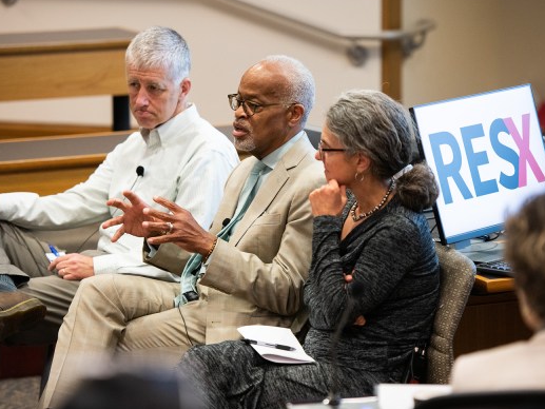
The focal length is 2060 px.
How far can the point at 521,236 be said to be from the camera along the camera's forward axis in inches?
109

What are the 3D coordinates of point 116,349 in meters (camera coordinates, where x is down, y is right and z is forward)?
(0.40, -0.43, 5.70)

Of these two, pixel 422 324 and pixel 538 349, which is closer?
pixel 538 349

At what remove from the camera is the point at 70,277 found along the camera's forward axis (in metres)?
6.08

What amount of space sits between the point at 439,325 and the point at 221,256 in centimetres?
77

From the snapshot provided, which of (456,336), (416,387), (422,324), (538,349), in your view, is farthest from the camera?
(456,336)

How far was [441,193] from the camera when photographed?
5417mm

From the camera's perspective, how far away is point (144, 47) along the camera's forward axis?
6.50 metres

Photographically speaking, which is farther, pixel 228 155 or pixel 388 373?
pixel 228 155

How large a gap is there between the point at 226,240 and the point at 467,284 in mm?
1317

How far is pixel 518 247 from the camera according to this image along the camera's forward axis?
2.78m

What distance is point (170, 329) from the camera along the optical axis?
5.59 meters

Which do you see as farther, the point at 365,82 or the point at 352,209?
the point at 365,82

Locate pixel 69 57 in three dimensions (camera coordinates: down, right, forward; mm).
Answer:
(-745, -1031, 10422)

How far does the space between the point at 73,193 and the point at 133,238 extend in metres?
0.48

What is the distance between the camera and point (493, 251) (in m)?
5.65

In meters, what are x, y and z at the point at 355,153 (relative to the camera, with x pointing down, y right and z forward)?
(-0.12, 0.19, 4.82)

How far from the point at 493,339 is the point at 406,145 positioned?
38.2 inches

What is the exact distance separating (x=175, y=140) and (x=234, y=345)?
180 cm

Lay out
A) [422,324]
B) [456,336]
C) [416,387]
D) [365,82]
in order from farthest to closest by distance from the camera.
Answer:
[365,82], [456,336], [422,324], [416,387]

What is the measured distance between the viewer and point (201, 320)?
558 centimetres

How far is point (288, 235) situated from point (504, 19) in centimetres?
762

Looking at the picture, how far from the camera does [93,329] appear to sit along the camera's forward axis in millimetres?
5583
